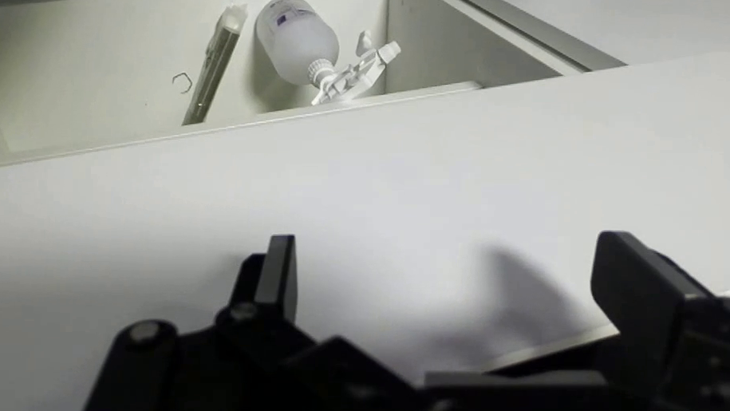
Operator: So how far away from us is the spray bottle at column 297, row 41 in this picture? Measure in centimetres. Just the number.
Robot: 64.6
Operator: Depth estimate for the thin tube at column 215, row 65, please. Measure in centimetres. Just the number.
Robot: 74.2
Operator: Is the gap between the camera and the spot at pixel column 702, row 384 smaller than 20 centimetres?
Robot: yes
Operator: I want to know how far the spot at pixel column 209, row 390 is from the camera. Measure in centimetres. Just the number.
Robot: 11.2
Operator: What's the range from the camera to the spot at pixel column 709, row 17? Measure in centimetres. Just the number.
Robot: 53.0
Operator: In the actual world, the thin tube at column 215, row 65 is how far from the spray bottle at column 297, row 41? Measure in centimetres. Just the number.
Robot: 15.9
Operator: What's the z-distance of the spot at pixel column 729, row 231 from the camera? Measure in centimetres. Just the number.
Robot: 22.1
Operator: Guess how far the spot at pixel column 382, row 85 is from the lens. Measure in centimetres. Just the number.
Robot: 85.9
